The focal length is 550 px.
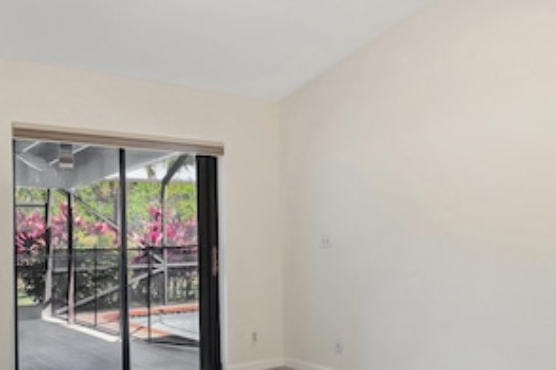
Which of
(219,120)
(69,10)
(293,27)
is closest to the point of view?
(69,10)

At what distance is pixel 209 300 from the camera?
15.2 feet

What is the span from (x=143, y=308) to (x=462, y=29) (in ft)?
10.1

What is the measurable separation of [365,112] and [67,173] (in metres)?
2.32

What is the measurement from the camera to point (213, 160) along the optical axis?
4.75 metres

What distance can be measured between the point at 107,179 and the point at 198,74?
1.07 m

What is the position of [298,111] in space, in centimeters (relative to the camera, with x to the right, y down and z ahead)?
(15, -61, 485)

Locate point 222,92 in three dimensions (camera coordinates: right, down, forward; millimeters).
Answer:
(-478, -753, 4650)

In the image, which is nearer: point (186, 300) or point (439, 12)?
point (439, 12)

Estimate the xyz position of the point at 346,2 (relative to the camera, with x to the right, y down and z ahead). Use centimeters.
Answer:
(40, -114, 376)

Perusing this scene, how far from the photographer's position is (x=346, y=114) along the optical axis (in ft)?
14.6

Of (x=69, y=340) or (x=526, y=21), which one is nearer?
(x=526, y=21)

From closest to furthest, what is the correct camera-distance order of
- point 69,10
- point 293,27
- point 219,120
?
point 69,10
point 293,27
point 219,120

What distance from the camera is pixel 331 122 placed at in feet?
15.0

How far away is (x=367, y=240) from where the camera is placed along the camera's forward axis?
420 cm

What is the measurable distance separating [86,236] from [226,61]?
5.61 feet

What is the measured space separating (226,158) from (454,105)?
5.83 feet

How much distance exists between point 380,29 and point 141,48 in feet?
5.57

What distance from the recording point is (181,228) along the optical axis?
4.63 meters

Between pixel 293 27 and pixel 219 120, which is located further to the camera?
pixel 219 120

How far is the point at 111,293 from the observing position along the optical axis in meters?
4.19

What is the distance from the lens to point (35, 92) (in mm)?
3631

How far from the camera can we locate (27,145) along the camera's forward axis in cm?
388
